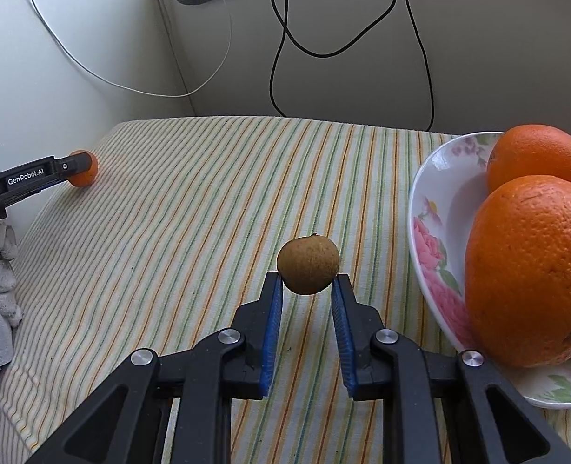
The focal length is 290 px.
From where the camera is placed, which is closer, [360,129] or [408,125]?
[360,129]

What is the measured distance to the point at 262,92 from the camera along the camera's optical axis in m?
0.422

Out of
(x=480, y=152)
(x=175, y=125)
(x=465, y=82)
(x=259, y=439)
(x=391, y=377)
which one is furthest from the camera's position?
(x=465, y=82)

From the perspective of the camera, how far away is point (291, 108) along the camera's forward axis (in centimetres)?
43.2

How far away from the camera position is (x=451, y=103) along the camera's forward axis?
34.1cm

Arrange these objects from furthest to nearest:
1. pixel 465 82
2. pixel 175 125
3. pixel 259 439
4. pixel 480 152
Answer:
pixel 465 82 → pixel 175 125 → pixel 480 152 → pixel 259 439

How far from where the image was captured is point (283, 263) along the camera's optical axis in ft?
0.390

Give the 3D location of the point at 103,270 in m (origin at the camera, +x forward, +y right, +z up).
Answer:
(0.177, -0.133, -0.030)

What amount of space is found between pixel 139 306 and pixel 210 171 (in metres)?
0.117

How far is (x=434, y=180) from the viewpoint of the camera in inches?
5.50

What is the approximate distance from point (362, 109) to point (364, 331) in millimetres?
395

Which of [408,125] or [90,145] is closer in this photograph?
[90,145]

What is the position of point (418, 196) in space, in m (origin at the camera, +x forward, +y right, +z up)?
(0.131, 0.066, 0.017)

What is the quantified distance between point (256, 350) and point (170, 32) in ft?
1.659

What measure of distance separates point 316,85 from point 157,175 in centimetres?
28.2

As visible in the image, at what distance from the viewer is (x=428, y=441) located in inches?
1.65

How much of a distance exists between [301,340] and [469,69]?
0.398m

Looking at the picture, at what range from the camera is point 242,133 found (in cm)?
24.5

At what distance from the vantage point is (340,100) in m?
0.397

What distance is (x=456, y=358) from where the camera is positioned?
0.068m

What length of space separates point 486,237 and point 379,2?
0.344 metres

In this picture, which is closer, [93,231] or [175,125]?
[93,231]

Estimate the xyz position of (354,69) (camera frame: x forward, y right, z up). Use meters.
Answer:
(0.351, 0.096, 0.229)
